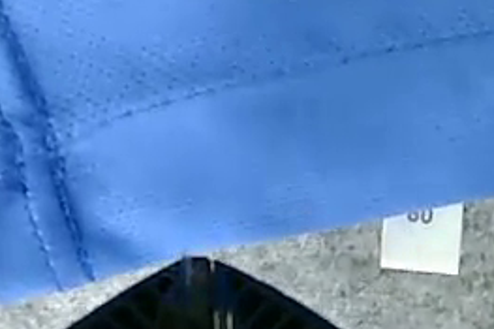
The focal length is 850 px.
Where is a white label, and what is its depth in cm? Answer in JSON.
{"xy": [421, 237], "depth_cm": 16.2}
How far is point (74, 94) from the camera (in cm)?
13.8
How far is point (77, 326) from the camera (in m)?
0.113
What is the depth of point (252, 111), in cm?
13.9
